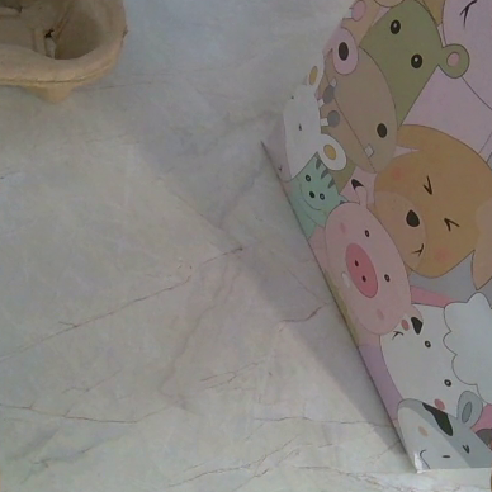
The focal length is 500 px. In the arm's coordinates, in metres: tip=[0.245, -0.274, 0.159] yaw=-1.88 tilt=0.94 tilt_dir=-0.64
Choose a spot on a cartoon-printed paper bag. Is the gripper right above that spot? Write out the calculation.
Cartoon-printed paper bag: pixel (459, 148)
Going straight down, the gripper lands at: (109, 482)
Offset right in the picture: about 0.096 m
Offset up in the picture: about 0.113 m
Picture right, in the arm's axes = (cos(yaw), sin(yaw)) = (cos(-1.88), sin(-1.88)) = (-0.304, -0.953)
Picture up, in the arm's axes = (-sin(yaw), cos(yaw)) = (0.953, -0.304)
Move = offset right * picture right + offset up * picture up = 0.096 * (-0.304, -0.953) + 0.113 * (0.953, -0.304) = (0.079, -0.126) m
New position = tip + move = (0.245, -0.274) + (0.079, -0.126) = (0.324, -0.400) m
Length of the move = sqrt(0.079^2 + (-0.126)^2) = 0.149 m
Lined up (within 0.02 m)? 0.149 >= 0.02, so no
